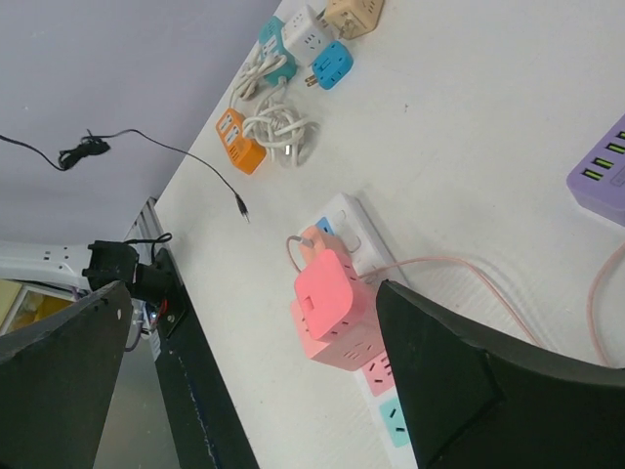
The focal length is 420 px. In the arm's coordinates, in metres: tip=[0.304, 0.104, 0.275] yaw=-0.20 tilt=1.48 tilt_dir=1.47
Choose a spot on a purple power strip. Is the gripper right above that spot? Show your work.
Purple power strip: pixel (619, 183)
Where the gripper would land: (525, 386)
Offset right in the image ≈ 0.102 m
Offset up in the image ≈ 0.109 m
Image right, in the arm's axes = (cos(yaw), sin(yaw)) = (cos(-0.20), sin(-0.20)) = (0.980, -0.199)
Image up, in the arm's axes = (-sin(yaw), cos(yaw)) = (0.199, 0.980)
Move = offset right × image right + offset up × image up = 0.102 × (0.980, -0.199) + 0.109 × (0.199, 0.980) = (0.122, 0.087) m
Target = tip + move = (0.304, 0.104) + (0.122, 0.087) = (0.426, 0.191) m
Distance to move = √(0.122² + 0.087²) = 0.150 m
Lined up (within 0.02 m)? 0.150 ≥ 0.02, so no
